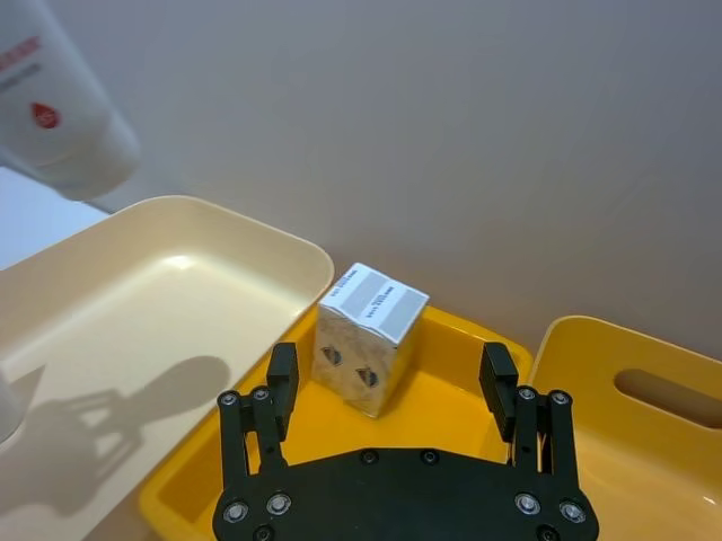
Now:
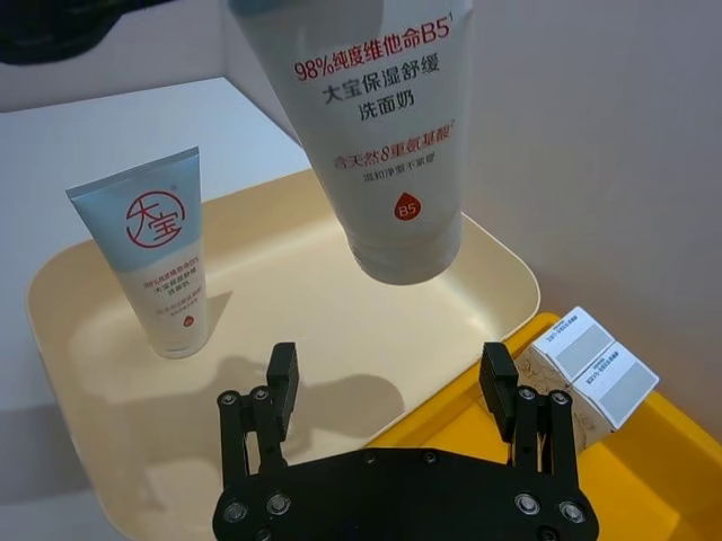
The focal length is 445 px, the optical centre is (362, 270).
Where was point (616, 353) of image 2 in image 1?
[391, 287]
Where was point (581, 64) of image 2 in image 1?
[283, 67]
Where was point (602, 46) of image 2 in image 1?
[290, 49]
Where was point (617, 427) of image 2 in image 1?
[397, 342]
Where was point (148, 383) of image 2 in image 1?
out of view
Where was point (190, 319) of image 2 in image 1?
out of view
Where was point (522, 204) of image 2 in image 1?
[294, 195]
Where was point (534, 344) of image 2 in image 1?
[321, 302]
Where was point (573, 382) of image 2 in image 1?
[357, 320]
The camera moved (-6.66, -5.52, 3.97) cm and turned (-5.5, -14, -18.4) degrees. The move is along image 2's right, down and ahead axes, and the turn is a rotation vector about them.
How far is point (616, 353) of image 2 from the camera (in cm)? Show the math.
Same point in image 1: (391, 287)
Lens distortion: small
Corrected for the turn = (391, 287) rotated by (5.5, 14, 18.4) degrees = (502, 271)
Parallax in x = 502 - 616 = -114 px
Pixels from centre = 502 - 362 = 140 px
Depth = (focal length * move right - pixels from centre * move ahead) / parallax = (445 * (-6.66) - 140 * 3.97) / (-114) = (-2963.7 - 555.8) / (-114) = -3519.5 / (-114) = 30.9 cm
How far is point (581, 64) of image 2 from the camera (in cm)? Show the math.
Same point in image 1: (283, 67)
Lens distortion: small
Corrected for the turn = (283, 67) rotated by (5.5, 14, 18.4) degrees = (469, 14)
Parallax in x = 469 - 581 = -112 px
Pixels from centre = 469 - 362 = 107 px
Depth = (focal length * move right - pixels from centre * move ahead) / parallax = (445 * (-6.66) - 107 * 3.97) / (-112) = (-2963.7 - 424.79) / (-112) = -3388.49 / (-112) = 30.3 cm
